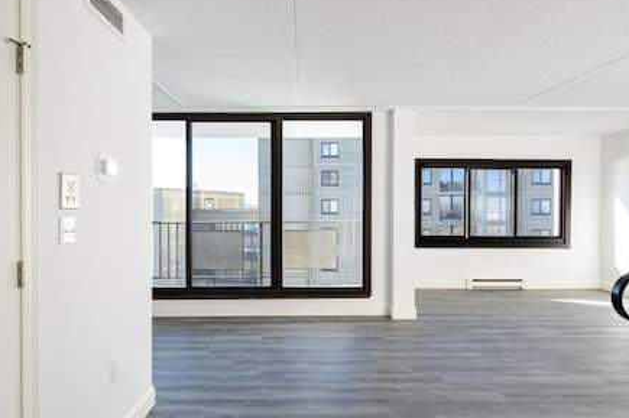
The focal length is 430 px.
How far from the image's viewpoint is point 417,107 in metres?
5.03

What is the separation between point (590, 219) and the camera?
7.02 meters

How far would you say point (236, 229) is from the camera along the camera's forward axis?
5.25m

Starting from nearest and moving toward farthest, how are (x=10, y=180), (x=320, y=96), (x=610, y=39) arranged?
1. (x=10, y=180)
2. (x=610, y=39)
3. (x=320, y=96)

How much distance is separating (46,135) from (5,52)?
31 centimetres

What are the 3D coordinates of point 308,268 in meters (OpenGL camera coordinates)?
(-0.07, -0.74, -5.30)

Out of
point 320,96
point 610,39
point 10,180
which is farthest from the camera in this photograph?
point 320,96

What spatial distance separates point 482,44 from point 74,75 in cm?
252

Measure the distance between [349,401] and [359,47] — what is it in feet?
7.98

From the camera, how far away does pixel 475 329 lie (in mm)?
4634

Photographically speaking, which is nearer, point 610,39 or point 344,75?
point 610,39

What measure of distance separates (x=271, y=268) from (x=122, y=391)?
2914 mm

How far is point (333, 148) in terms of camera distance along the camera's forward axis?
5286mm

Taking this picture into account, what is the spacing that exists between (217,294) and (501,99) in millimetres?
3876

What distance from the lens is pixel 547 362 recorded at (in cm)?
358

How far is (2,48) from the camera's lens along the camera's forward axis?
56.6 inches

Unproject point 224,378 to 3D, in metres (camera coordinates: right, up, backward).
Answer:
(-0.68, -1.28, -3.24)

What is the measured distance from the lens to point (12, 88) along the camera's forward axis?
1.48m

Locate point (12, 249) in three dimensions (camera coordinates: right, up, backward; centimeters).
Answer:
(-104, -14, -149)

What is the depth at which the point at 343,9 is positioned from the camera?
2.46 m

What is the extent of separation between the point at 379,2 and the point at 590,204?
6.36m

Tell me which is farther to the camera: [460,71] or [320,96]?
[320,96]

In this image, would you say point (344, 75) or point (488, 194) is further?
point (488, 194)
